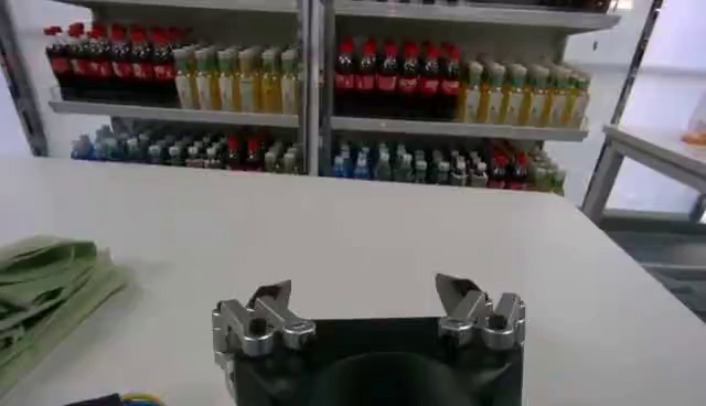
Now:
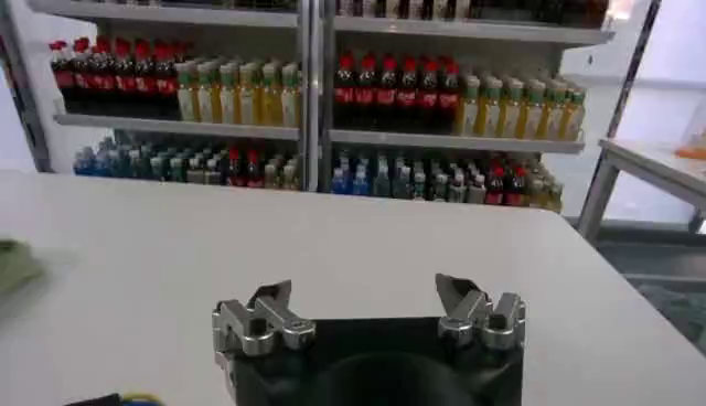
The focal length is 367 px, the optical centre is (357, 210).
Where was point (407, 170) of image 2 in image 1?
[409, 158]
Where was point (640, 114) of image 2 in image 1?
[644, 101]
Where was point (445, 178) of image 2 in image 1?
[446, 166]
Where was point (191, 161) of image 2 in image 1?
[190, 149]
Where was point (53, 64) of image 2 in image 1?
[48, 50]
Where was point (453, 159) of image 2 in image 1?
[455, 147]
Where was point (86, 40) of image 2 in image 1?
[81, 25]
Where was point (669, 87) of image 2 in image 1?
[674, 74]
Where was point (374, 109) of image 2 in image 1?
[375, 96]
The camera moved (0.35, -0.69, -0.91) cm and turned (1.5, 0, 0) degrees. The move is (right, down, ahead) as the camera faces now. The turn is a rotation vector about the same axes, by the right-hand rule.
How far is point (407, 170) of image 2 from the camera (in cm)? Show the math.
Match in image 1: (409, 158)
Lens distortion: small
Without the rotation = (409, 158) rotated by (-1.5, 0, 0) degrees = (409, 168)
Parallax in x = 409 - 407 = 2 px, too small to triangulate
Depth: about 132.7 cm
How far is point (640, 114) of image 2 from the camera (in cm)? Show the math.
Match in image 1: (644, 101)
Lens distortion: small
Without the rotation = (644, 101) rotated by (-1.5, 0, 0) degrees = (642, 111)
Parallax in y = 111 - 114 = -3 px, too small to triangulate
Depth: about 177.9 cm
